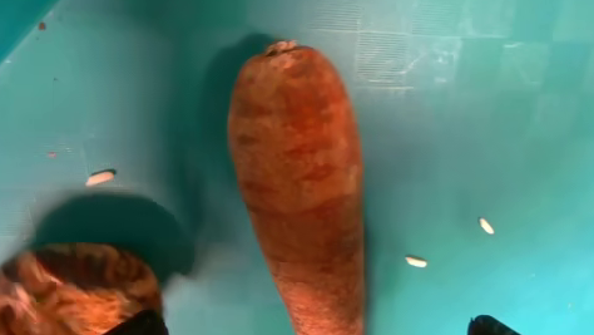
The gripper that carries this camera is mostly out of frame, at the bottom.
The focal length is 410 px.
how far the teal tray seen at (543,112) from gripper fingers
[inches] My estimate: 3in.
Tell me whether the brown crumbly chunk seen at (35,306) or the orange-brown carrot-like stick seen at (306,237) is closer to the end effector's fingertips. Closer one's the orange-brown carrot-like stick.
